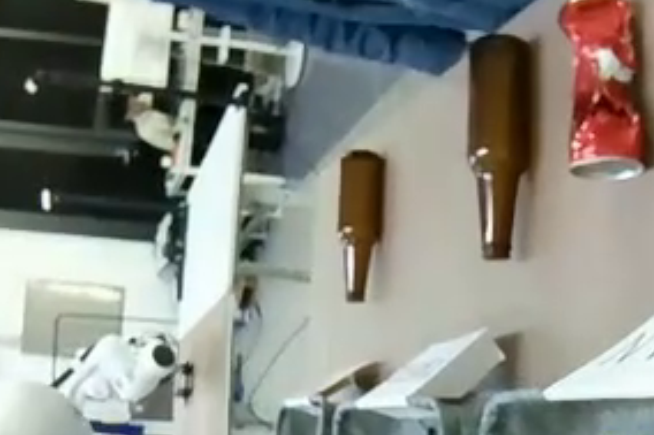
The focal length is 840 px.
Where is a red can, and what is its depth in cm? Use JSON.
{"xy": [609, 143], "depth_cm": 52.6}
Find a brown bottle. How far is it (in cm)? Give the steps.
Location: (503, 90)
Edge pixels: (467, 146), (530, 148)
Size in the image = sqrt((530 - 467)^2 + (148 - 146)^2) = 63 px
True size ≈ 5.3 cm
Distance = focal length * true size / size in the image = 840 * 5.3 / 63 = 70.7 cm
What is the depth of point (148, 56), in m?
4.605
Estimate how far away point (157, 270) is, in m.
4.728
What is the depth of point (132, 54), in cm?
458.4
